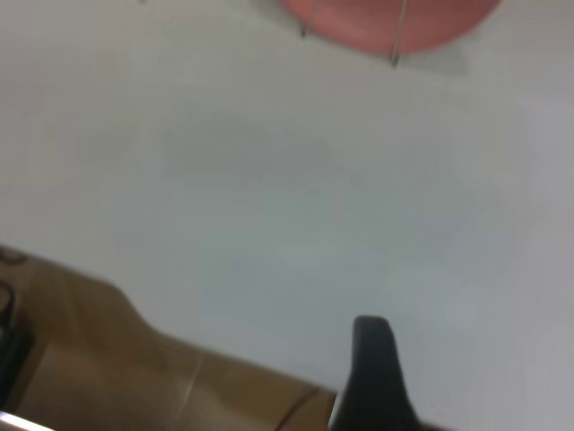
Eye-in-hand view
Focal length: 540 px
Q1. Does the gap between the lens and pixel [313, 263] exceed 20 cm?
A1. Yes

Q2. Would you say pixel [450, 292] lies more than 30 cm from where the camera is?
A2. Yes

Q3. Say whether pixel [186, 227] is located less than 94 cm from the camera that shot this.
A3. Yes

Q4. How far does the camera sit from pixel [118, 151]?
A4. 44 cm

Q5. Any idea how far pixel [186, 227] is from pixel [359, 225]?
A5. 14 cm

